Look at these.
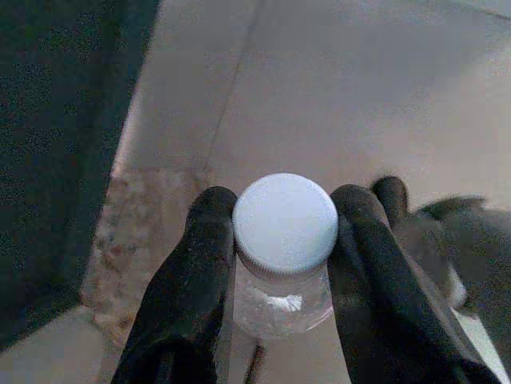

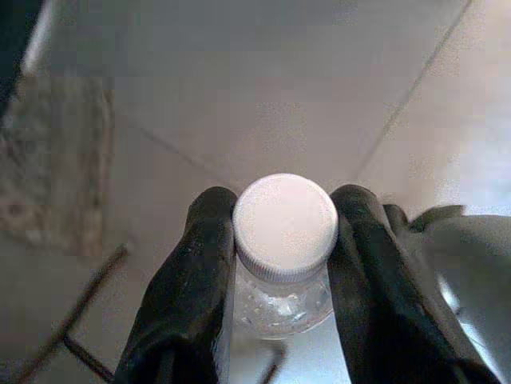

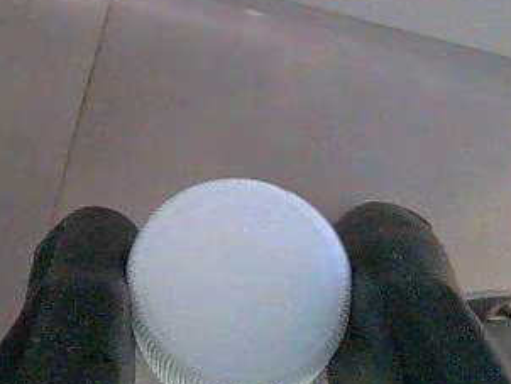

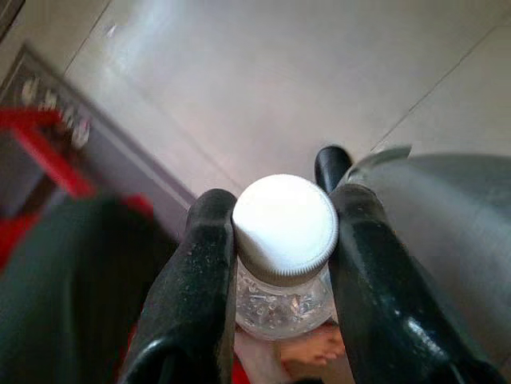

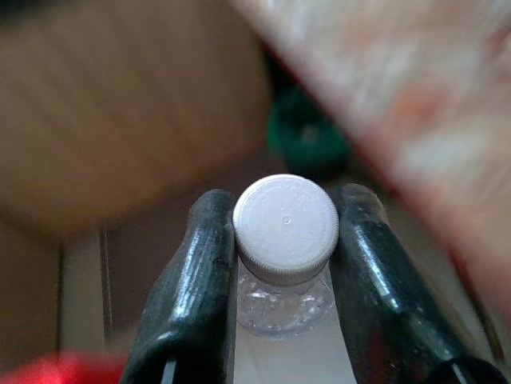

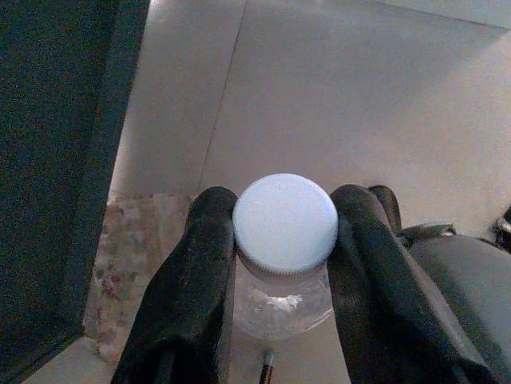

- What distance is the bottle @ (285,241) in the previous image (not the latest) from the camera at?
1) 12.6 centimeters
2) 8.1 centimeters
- 2
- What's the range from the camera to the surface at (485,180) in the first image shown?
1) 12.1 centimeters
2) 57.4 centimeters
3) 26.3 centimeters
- 2
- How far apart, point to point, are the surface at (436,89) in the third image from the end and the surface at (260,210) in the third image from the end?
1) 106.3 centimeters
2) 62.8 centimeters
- 2
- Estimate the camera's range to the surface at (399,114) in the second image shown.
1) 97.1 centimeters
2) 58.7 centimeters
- 2
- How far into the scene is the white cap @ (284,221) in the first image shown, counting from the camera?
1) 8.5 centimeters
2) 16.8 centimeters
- 1
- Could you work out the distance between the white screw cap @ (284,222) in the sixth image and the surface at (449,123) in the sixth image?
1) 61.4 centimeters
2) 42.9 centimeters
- 1
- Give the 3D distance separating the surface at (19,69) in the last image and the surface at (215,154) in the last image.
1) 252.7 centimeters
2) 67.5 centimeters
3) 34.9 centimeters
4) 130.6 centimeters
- 3
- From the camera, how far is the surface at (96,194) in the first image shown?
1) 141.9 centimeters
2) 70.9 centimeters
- 2
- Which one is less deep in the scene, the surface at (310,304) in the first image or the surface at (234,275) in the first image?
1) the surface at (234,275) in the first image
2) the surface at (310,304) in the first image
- 1
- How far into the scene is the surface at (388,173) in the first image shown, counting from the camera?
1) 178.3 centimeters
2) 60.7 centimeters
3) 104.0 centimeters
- 2
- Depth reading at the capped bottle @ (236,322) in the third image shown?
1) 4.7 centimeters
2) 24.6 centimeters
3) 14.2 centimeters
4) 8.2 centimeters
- 4
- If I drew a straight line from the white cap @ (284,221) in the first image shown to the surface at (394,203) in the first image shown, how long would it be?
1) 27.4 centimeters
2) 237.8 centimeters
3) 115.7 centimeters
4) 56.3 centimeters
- 4
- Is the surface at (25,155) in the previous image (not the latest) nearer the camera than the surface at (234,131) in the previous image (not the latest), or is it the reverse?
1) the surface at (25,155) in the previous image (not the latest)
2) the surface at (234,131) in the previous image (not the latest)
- 1
